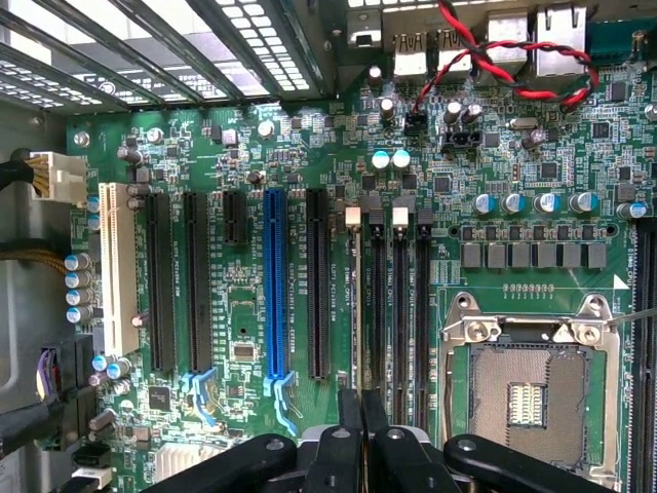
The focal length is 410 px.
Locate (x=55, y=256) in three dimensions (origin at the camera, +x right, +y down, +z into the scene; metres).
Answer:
(-0.143, 0.003, 0.210)

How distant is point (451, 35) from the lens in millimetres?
167

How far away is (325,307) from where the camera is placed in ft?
0.64

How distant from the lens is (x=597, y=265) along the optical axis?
173 mm

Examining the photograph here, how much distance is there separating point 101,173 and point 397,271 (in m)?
0.16

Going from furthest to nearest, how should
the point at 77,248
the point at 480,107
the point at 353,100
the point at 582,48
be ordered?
1. the point at 77,248
2. the point at 353,100
3. the point at 480,107
4. the point at 582,48

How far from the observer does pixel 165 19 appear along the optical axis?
12.3cm

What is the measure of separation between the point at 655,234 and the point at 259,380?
0.19 m

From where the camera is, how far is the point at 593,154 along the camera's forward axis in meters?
0.18

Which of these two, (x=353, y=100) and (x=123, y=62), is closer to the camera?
(x=123, y=62)

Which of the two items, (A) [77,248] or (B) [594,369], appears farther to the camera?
(A) [77,248]

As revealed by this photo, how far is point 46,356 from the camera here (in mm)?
192

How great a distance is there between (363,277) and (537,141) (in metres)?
0.10

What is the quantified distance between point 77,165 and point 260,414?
6.27 inches

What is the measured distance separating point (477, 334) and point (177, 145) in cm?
17.4

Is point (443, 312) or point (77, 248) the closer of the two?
point (443, 312)

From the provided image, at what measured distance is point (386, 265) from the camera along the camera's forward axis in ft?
0.63

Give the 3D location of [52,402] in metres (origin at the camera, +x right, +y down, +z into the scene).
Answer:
(-0.116, 0.064, 0.168)

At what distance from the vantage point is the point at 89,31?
126 mm

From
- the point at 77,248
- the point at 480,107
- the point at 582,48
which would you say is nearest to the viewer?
the point at 582,48

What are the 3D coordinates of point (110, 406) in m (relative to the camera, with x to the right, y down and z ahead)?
(-0.119, 0.085, 0.219)

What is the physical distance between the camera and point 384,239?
0.19 metres
